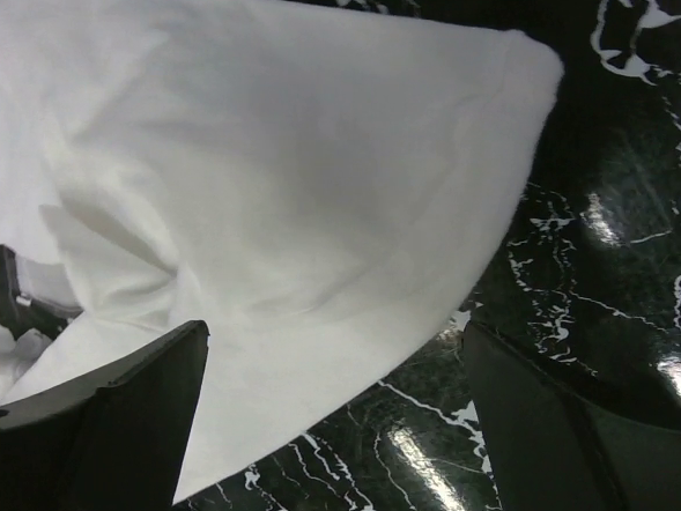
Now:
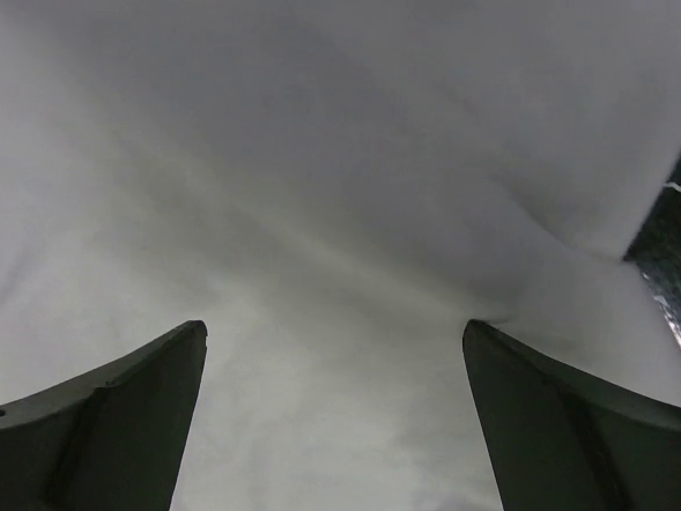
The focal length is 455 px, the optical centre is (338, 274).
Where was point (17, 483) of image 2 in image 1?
on the gripper
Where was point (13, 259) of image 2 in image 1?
out of view
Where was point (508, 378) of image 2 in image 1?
on the gripper
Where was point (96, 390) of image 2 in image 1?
on the gripper
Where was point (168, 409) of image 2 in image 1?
on the gripper
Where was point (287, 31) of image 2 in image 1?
out of view
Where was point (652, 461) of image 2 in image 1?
on the gripper
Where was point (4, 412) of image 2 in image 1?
on the gripper
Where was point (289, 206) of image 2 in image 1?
out of view
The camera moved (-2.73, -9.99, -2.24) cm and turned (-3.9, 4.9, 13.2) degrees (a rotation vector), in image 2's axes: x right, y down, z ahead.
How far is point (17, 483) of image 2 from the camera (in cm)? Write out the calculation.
Same point in image 1: it moves with the camera, so can't triangulate
Depth by eye ≈ 6.3 cm
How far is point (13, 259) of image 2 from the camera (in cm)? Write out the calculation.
Same point in image 1: out of view, so can't triangulate
Depth by eye ≈ 17.1 cm
